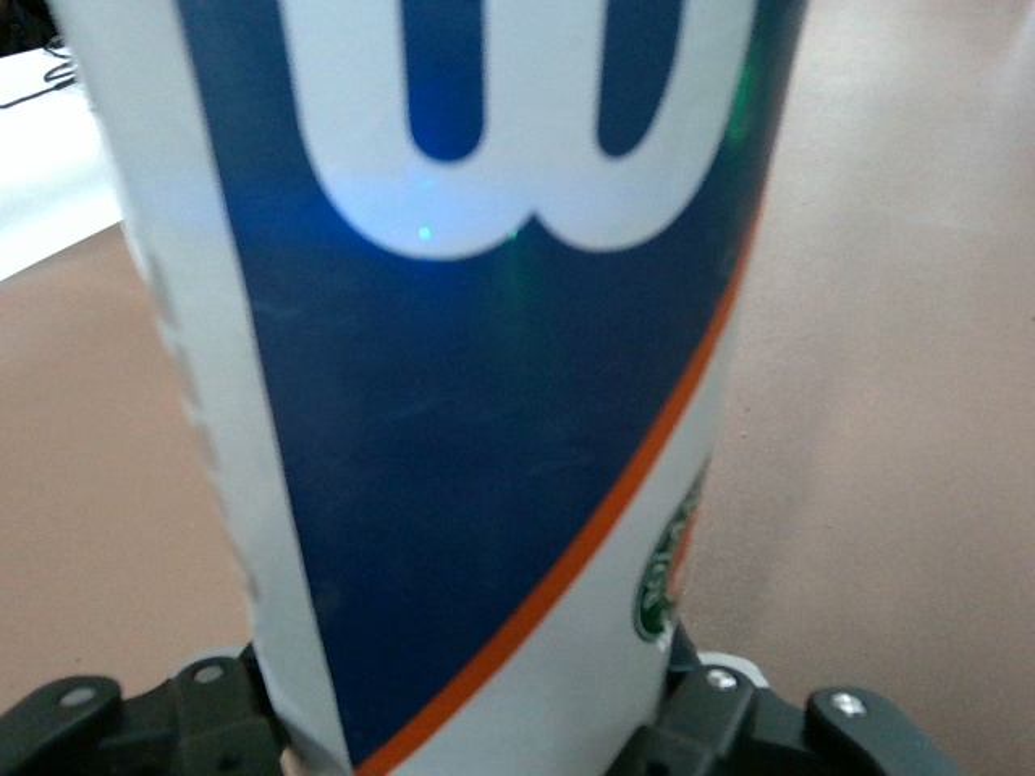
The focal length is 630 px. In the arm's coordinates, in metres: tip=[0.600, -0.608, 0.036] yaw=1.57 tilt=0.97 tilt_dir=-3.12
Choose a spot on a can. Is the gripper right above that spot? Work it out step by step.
Can: at (471, 372)
Where the gripper would land: (494, 695)
Gap right in the picture ≈ 0.011 m (measured parallel to the ground, though from here the point appears left of the landing spot)
Gap up in the picture ≈ -0.043 m (measured parallel to the ground, though from here the point appears above the landing spot)
Picture right, in the arm's axes = (cos(yaw), sin(yaw)) = (cos(1.57), sin(1.57)) = (0.001, 1.000)
Picture up, in the arm's axes = (-sin(yaw), cos(yaw)) = (-1.000, 0.001)
Move = gap right * picture right + gap up * picture up = 0.011 * (0.001, 1.000) + (-0.043) * (-1.000, 0.001) = (0.043, 0.011) m
Target = tip + move = (0.600, -0.608) + (0.043, 0.011) = (0.643, -0.597) m
Length of the move = sqrt(0.043^2 + 0.011^2) = 0.044 m
Lined up (within 0.02 m)? 0.044 >= 0.02, so no
